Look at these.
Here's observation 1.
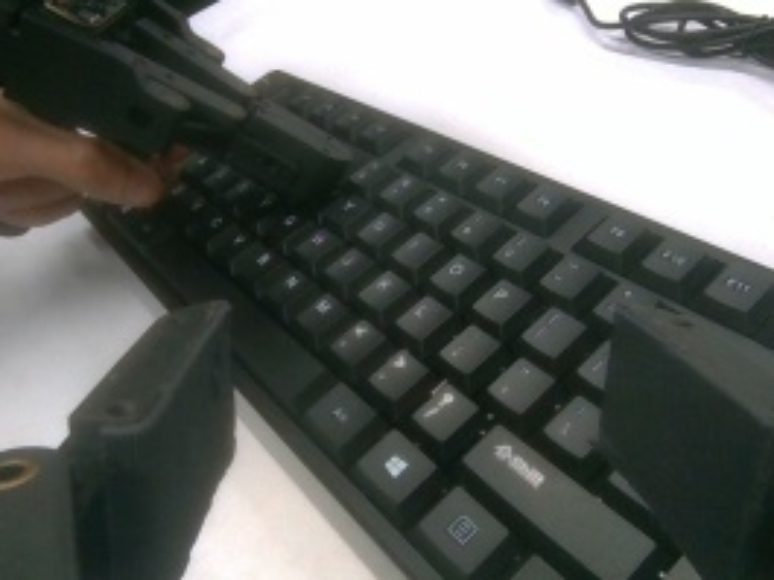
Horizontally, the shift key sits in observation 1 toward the right.
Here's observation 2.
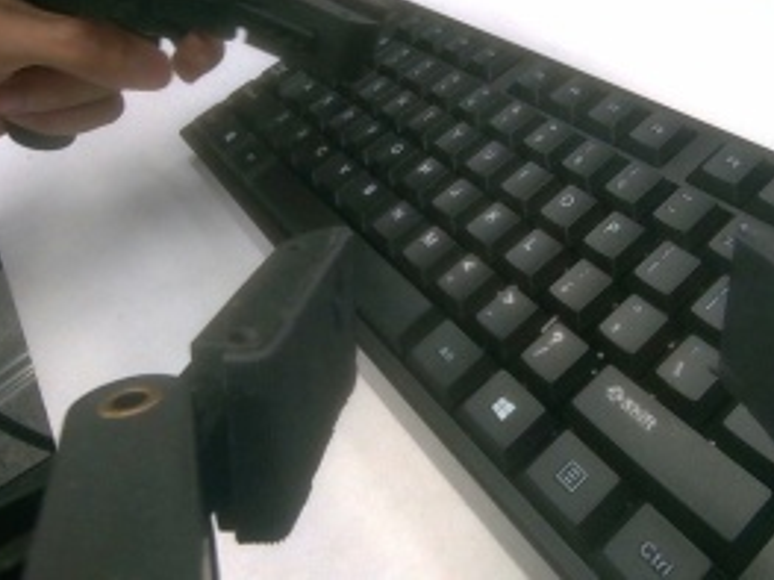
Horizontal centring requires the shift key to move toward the left.
